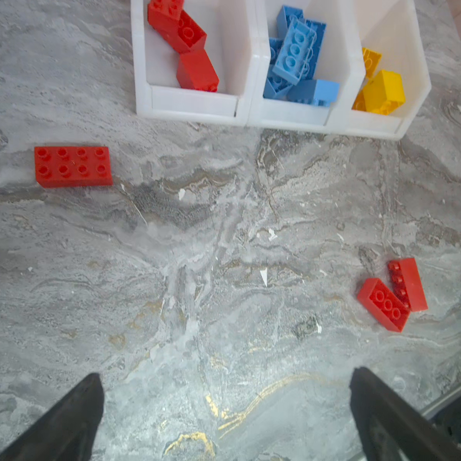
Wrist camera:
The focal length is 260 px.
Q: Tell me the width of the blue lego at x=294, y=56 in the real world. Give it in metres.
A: It's about 0.035 metres across.
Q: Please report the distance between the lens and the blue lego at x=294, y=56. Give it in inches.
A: Roughly 11.6 inches from the viewpoint.
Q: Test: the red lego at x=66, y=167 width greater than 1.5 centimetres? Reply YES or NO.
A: YES
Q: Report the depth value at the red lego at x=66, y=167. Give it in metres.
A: Roughly 0.242 metres from the viewpoint.
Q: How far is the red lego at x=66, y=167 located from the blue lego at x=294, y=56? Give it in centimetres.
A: Just about 26.7 centimetres.
